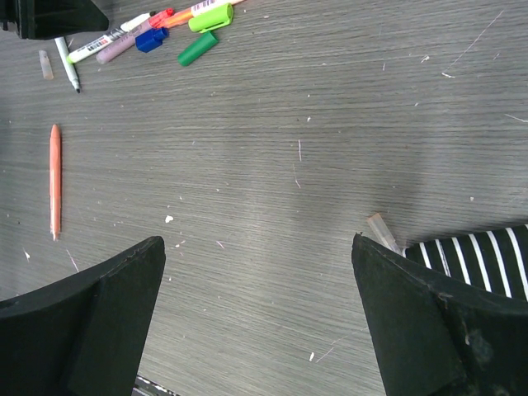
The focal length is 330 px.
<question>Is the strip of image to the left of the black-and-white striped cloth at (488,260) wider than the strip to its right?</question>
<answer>yes</answer>
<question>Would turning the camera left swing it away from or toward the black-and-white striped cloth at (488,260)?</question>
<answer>away from</answer>
